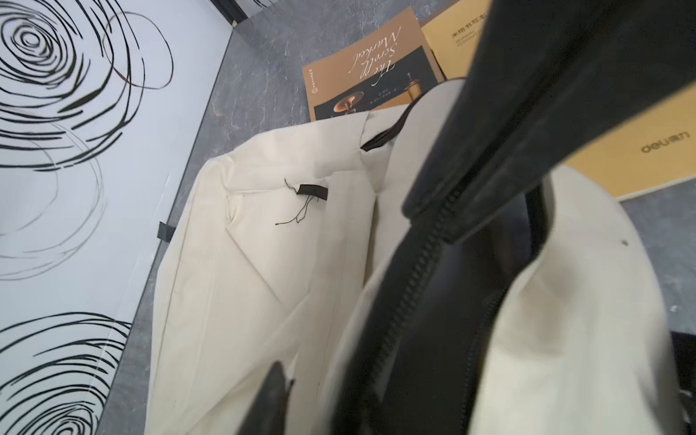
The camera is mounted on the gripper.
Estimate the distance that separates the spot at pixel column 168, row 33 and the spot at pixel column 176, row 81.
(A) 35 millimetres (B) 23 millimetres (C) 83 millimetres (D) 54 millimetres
C
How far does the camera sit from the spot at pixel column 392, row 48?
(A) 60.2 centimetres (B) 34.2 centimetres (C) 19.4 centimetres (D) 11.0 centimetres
B
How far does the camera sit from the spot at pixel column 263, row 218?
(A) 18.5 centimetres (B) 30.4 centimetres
B
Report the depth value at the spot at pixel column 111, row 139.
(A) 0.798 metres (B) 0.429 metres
B
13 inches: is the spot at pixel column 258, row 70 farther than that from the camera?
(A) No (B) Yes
B
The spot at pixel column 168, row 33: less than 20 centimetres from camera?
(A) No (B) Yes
A
